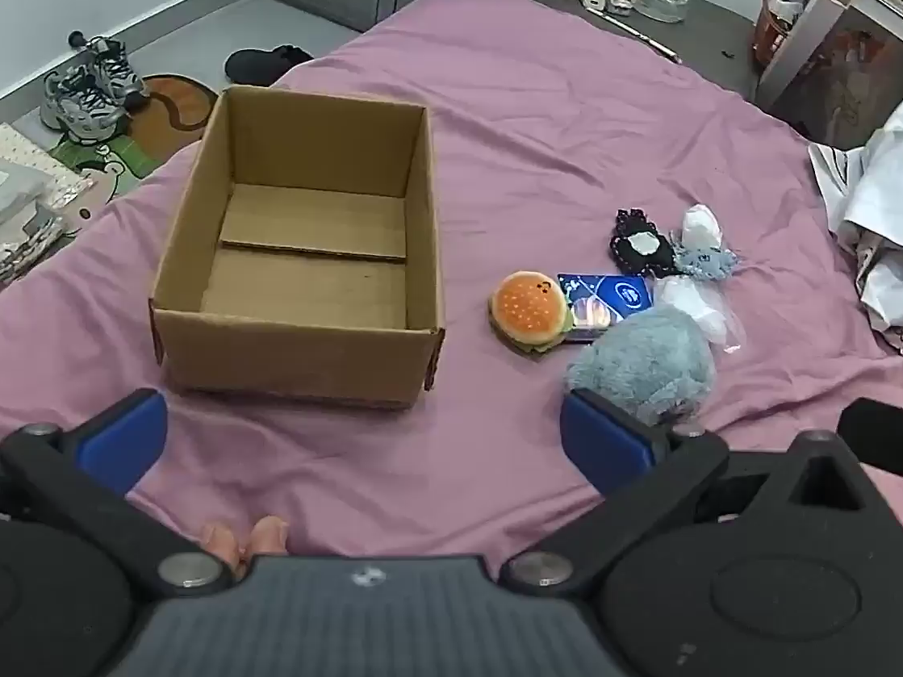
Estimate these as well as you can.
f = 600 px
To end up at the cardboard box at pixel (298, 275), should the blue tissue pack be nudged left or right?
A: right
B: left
B
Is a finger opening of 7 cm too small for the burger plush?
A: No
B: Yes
A
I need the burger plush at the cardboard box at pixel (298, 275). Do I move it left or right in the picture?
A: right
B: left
B
